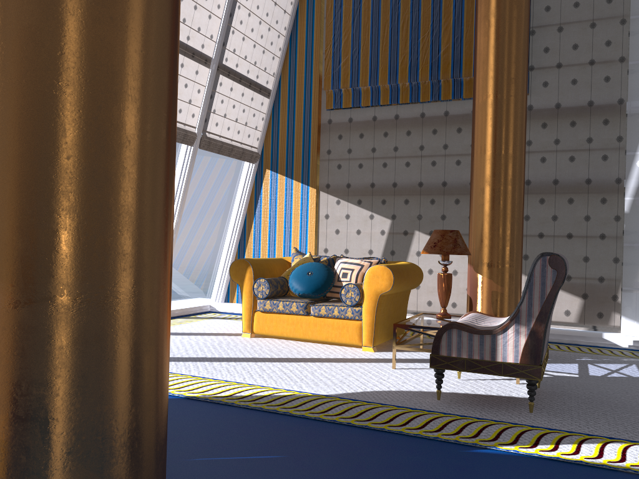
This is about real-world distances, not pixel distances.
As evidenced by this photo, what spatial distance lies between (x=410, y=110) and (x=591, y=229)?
2673 mm

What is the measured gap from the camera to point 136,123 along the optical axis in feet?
3.90

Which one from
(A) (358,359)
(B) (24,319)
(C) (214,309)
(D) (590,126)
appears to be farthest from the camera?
(C) (214,309)

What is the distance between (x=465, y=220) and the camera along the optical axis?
274 inches

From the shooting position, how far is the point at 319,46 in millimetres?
7777

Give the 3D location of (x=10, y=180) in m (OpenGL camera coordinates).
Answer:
(-0.62, 0.13, -1.07)

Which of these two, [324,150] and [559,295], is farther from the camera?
[324,150]

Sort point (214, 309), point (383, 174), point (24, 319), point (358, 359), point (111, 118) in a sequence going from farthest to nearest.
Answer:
point (214, 309) → point (383, 174) → point (358, 359) → point (111, 118) → point (24, 319)

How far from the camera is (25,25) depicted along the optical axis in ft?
3.53

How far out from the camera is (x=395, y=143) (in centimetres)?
734

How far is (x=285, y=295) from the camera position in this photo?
594cm

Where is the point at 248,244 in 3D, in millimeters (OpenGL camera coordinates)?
(-1224, 9, -8190)

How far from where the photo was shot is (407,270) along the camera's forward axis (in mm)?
5508

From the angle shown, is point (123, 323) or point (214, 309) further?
point (214, 309)

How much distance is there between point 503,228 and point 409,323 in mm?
5304

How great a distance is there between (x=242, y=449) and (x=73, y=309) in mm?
1765

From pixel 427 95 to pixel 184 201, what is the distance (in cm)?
336

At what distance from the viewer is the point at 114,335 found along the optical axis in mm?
1160

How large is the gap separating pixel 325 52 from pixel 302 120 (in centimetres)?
97

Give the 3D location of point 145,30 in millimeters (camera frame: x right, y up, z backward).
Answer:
(-406, 468, -1204)

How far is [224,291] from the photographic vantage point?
828 centimetres

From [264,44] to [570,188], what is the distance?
436cm
